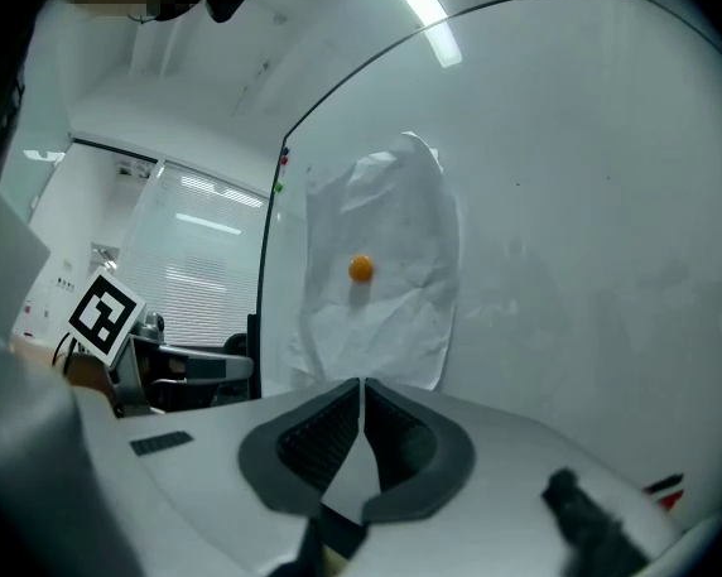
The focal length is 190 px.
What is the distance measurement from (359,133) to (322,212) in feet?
0.504

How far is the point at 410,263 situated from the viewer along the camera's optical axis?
0.173 m

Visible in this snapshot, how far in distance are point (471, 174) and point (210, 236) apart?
180.0cm

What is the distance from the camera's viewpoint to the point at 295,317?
28.1 cm

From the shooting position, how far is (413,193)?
179mm

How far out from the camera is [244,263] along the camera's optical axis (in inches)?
59.34

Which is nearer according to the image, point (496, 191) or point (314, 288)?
point (496, 191)

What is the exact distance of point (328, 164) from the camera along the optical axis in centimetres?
29.8

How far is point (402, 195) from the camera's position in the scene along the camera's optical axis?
0.186 metres

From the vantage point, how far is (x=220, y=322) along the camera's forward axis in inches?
50.09

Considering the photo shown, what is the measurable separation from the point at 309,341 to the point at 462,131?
310mm

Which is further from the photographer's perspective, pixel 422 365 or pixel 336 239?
pixel 336 239

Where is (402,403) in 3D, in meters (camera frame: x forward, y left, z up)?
(0.079, -0.019, -0.053)

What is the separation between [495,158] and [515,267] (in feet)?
0.337

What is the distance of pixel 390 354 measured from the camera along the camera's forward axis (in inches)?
6.65

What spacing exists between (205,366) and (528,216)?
30.9cm

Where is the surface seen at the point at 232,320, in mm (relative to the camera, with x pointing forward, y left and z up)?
(1352, 1026, -255)

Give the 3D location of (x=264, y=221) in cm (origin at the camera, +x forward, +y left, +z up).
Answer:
(171.2, 95.7, 66.2)

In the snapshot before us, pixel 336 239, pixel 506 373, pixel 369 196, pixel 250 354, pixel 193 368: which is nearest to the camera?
pixel 506 373

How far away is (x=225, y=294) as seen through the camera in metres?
1.342

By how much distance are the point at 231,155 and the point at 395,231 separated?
2246 millimetres

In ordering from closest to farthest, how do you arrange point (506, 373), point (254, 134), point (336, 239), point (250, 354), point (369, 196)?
1. point (506, 373)
2. point (369, 196)
3. point (336, 239)
4. point (250, 354)
5. point (254, 134)

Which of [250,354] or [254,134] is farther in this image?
[254,134]
